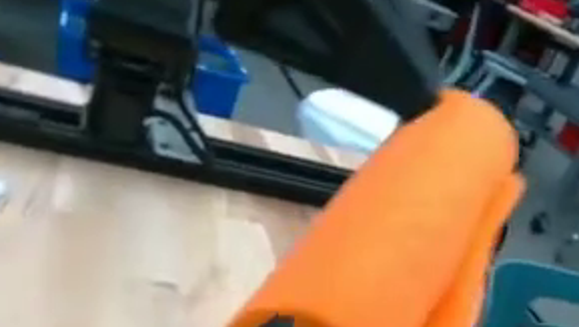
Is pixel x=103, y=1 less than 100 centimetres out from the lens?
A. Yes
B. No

A

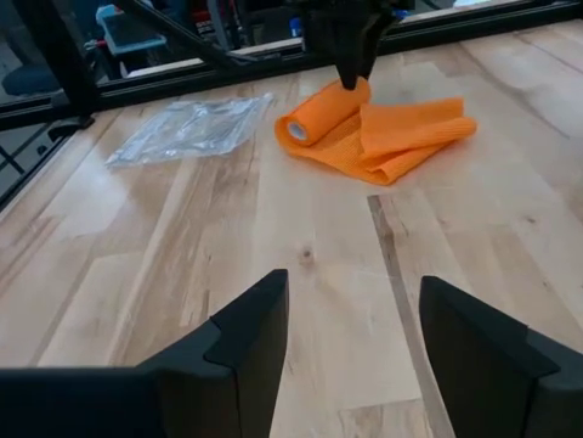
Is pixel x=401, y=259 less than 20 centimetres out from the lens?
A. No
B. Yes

A

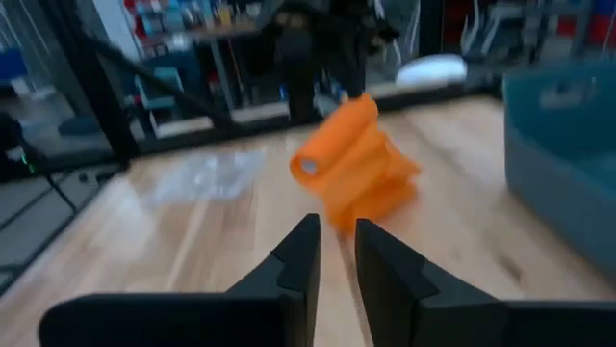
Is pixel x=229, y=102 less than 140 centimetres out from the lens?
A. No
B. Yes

A

